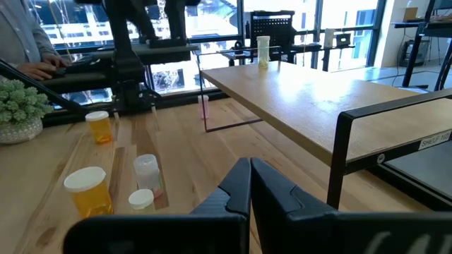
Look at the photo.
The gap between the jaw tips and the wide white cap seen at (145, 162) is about 10.0 in.
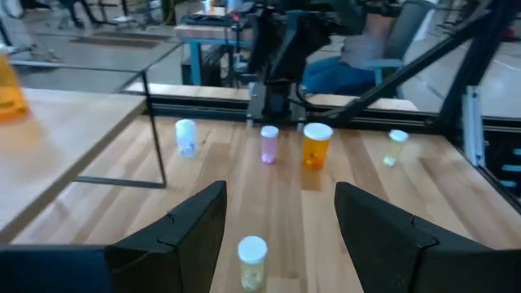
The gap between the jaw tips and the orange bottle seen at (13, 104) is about 12.1 in.
